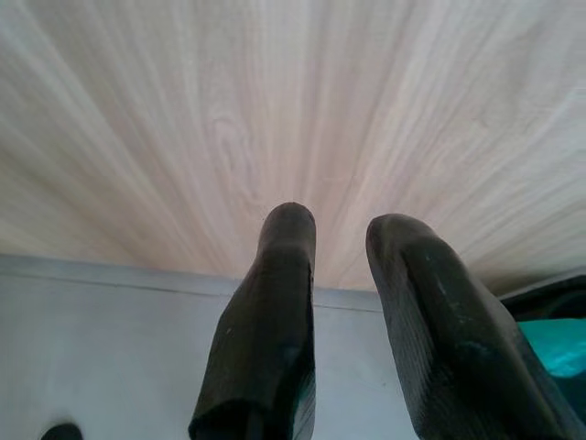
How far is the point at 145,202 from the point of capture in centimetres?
39.7

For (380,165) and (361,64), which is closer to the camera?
(361,64)

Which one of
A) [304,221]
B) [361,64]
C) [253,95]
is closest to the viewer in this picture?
[304,221]

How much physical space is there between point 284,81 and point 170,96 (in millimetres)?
75

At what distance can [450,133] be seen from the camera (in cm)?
23.5

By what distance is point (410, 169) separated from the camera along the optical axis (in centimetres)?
27.9

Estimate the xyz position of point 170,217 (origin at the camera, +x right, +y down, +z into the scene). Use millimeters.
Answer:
(-143, 2, 430)

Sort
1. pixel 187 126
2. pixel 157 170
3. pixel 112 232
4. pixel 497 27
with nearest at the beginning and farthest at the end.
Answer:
pixel 497 27, pixel 187 126, pixel 157 170, pixel 112 232

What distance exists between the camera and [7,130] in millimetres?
288

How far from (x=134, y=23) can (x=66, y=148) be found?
0.168 metres

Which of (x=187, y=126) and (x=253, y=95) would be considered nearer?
(x=253, y=95)

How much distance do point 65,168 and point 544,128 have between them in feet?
1.242

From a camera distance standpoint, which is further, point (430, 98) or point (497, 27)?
point (430, 98)

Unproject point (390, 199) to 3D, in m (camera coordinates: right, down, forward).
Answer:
(0.086, -0.015, 0.330)

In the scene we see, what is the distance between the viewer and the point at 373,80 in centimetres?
20.1

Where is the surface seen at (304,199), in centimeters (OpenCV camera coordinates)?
(1.0, -1.5, 34.8)

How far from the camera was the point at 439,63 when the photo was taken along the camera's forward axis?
185 millimetres

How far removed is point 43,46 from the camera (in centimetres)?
20.3

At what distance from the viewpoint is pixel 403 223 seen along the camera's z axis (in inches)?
3.53

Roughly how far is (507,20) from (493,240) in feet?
0.935

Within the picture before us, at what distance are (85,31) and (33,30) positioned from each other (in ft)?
0.095

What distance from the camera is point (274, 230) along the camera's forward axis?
88 mm

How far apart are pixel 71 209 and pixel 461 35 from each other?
1.446 ft
